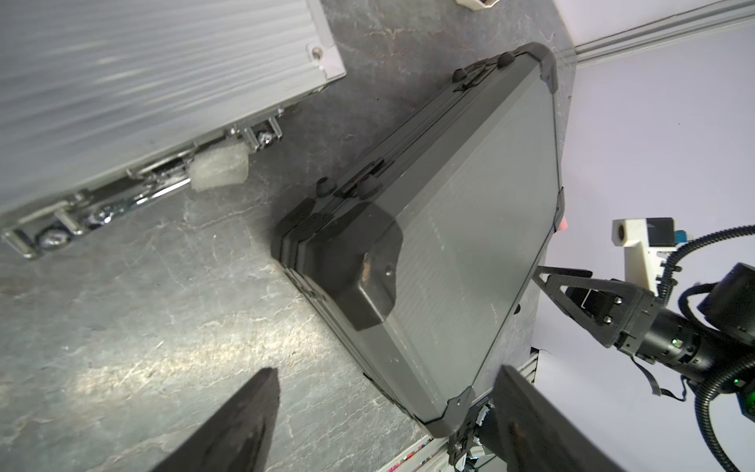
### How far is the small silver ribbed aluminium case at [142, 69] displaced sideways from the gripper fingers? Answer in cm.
left 9.2

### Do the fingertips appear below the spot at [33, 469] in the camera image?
no

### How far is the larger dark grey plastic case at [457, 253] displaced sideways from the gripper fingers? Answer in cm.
right 5.6

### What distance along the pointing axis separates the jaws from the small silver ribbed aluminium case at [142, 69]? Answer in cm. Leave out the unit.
5.6

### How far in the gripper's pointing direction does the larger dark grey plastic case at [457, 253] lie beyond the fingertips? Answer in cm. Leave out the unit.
10.6

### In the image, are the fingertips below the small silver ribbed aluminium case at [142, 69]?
yes

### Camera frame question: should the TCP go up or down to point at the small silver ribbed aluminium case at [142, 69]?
up

